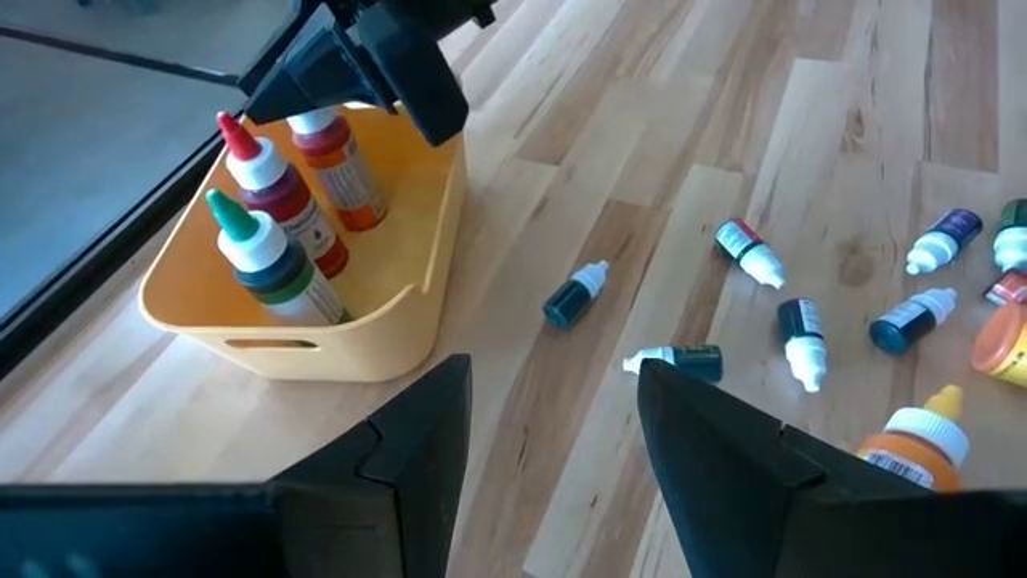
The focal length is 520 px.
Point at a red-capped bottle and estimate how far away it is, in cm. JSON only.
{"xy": [276, 193], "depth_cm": 29.1}
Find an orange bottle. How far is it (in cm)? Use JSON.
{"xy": [921, 447], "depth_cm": 21.1}
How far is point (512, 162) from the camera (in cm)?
39.4
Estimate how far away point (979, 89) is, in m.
0.369
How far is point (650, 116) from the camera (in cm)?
40.3
